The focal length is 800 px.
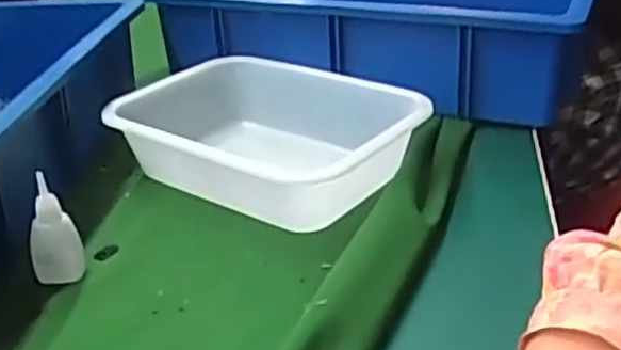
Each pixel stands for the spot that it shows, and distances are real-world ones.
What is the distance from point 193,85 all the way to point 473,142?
26.8cm

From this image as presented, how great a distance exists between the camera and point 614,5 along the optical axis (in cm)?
110.7

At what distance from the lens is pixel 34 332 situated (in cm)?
51.6

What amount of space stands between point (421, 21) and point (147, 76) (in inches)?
14.00

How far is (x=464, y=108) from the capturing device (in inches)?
30.54

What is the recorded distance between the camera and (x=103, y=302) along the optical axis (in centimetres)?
53.9

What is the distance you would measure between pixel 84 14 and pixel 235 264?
0.417 m

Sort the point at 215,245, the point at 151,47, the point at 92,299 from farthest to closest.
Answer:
the point at 151,47, the point at 215,245, the point at 92,299

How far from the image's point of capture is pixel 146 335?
50.4 centimetres

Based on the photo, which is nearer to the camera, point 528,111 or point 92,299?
point 92,299

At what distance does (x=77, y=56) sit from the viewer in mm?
668

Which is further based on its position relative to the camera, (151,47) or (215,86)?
(151,47)

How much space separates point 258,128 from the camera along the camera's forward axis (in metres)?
0.778

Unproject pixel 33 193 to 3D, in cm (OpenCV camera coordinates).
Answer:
(-19.3, 1.3, 54.8)

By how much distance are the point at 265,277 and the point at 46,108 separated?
222 mm

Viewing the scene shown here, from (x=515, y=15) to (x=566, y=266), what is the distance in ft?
1.276

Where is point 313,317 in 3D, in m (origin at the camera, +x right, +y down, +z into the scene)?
(0.001, 0.082, 0.466)

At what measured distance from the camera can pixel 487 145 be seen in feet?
2.361

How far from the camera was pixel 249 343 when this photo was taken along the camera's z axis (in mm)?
503

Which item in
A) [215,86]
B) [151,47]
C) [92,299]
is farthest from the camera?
[151,47]

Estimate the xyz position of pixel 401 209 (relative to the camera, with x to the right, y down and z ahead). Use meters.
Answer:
(0.065, 0.025, 0.582)

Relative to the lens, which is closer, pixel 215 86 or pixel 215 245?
pixel 215 245
